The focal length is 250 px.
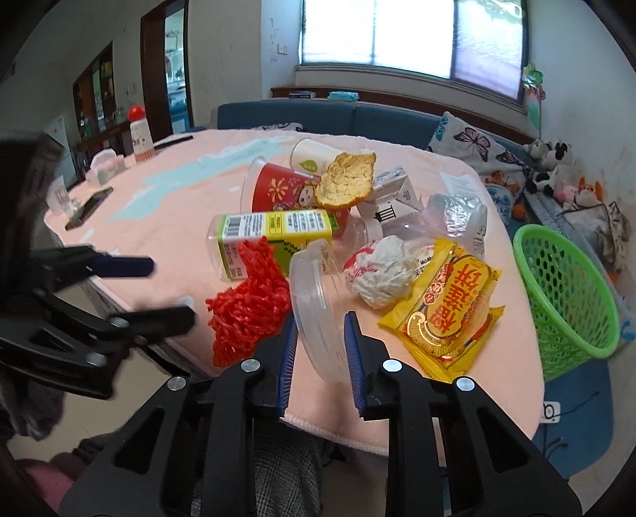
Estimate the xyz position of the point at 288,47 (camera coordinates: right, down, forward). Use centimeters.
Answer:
(-26.8, -177.3, 150.4)

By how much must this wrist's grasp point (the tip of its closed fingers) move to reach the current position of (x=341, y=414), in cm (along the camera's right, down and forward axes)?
(1.3, 7.0, 1.1)

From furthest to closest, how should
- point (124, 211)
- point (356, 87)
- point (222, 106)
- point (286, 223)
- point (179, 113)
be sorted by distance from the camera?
point (179, 113) → point (356, 87) → point (222, 106) → point (124, 211) → point (286, 223)

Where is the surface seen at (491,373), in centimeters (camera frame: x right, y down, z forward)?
(14.5, 9.9, 15.3)

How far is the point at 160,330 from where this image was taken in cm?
10.1

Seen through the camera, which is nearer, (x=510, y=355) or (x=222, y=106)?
(x=510, y=355)

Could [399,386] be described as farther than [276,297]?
No

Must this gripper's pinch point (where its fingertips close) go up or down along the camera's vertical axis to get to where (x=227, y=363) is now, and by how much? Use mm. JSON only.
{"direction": "down", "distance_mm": 40}

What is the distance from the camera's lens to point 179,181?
432 mm

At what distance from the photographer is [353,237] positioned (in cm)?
22.7

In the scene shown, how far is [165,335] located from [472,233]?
0.810 ft

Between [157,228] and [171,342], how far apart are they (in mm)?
203

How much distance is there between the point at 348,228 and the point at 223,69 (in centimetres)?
200.4

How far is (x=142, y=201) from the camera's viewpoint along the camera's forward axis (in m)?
0.370

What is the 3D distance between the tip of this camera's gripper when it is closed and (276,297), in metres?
0.048

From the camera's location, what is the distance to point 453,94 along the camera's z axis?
4.645ft

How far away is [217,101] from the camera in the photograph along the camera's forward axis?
5.185 feet

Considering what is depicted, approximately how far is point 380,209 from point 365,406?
216 millimetres

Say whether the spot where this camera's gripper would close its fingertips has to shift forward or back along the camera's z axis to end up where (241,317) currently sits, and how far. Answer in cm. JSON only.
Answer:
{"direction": "forward", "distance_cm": 2.5}

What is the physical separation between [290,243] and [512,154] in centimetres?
141.1

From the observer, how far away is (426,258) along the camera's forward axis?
18.3cm

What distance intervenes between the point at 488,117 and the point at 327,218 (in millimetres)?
2098

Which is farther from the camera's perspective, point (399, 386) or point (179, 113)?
point (179, 113)

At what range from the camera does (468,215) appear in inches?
7.54

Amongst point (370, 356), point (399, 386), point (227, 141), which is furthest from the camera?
point (227, 141)

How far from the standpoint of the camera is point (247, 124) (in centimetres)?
148.9

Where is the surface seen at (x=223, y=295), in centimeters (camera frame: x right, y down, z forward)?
(-6.8, 2.8, 16.1)
